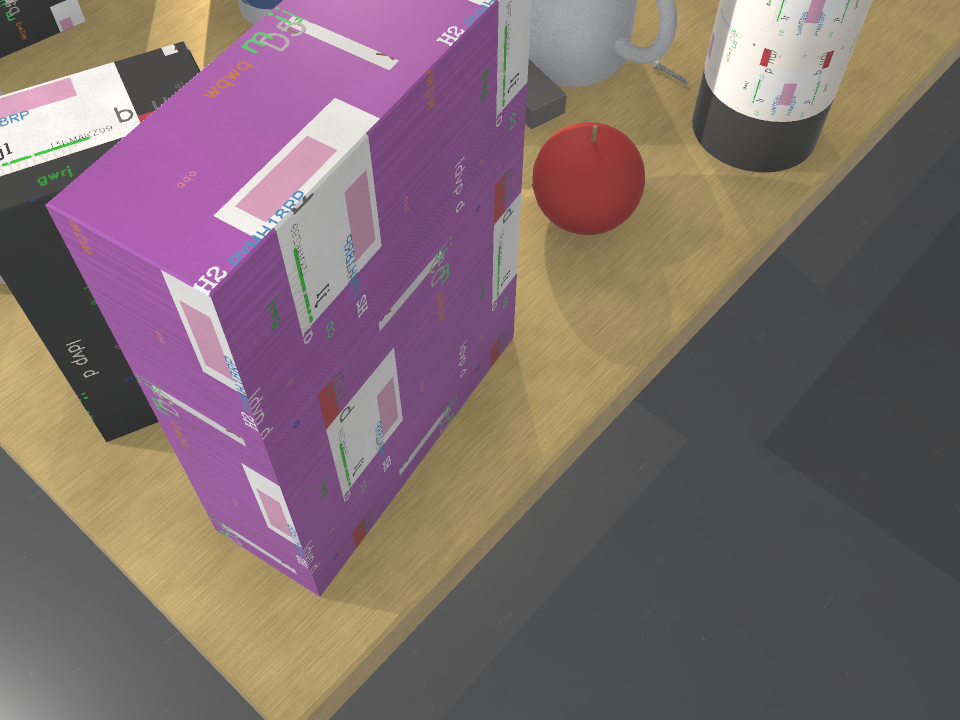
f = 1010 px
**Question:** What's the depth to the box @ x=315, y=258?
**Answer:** 30.4 centimeters

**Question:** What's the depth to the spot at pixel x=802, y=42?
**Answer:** 51.6 centimeters

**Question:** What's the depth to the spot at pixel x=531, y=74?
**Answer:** 61.7 centimeters

